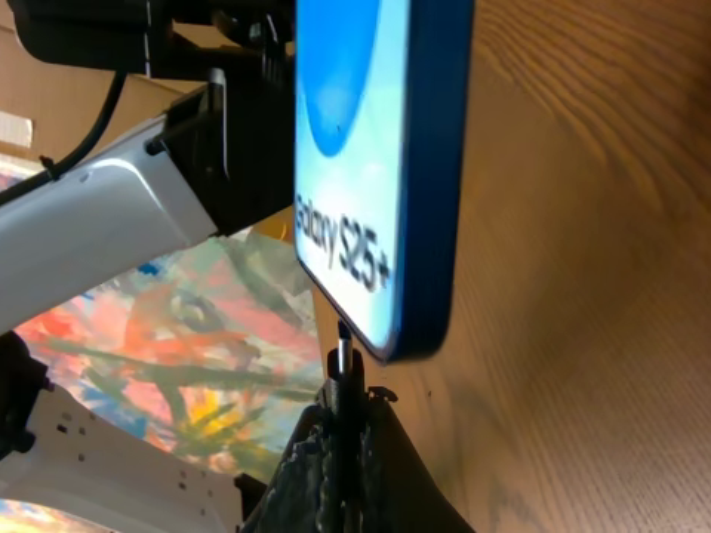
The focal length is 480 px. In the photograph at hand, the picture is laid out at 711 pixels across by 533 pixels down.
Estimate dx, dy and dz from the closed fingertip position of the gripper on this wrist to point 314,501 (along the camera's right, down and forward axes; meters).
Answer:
(-0.001, -0.005, -0.034)

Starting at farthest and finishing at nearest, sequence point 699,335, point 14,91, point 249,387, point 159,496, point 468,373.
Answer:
point 249,387, point 14,91, point 468,373, point 159,496, point 699,335

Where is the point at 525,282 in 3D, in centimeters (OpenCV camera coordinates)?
(13.5, 1.2, 39.0)

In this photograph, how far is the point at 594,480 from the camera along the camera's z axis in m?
0.298

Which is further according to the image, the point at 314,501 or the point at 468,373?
the point at 468,373

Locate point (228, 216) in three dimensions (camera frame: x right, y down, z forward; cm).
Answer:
(-6.0, -2.4, 22.6)

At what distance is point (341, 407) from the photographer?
0.278 feet

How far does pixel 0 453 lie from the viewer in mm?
274

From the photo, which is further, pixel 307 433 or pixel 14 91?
pixel 14 91

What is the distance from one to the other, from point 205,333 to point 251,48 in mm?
947

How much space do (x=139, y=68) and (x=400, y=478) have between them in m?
0.199

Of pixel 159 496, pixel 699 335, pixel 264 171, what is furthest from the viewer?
pixel 159 496

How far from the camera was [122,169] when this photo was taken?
21.1 centimetres

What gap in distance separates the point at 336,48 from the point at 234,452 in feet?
4.828

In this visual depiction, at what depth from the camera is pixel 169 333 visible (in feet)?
3.457

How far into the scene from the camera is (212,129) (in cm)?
21.0

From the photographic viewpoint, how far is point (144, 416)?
4.041 feet

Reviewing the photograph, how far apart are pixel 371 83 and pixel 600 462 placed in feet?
1.024

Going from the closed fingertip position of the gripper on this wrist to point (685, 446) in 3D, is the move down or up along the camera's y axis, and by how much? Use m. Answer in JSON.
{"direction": "down", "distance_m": 0.060}

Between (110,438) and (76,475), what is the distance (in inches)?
1.38

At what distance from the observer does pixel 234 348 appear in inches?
43.91

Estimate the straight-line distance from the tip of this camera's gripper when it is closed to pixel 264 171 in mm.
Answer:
151

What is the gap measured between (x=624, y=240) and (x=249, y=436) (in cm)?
123.5

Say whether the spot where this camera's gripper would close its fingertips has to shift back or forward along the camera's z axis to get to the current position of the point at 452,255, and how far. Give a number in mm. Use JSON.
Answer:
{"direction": "back", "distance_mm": 38}

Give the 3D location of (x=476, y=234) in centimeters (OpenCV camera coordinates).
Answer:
(11.3, -3.0, 45.9)

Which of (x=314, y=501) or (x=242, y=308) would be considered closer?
(x=314, y=501)

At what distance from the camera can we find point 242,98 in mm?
200
